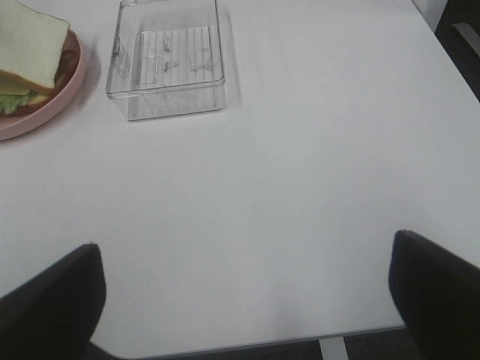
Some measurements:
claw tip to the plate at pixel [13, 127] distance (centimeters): 40
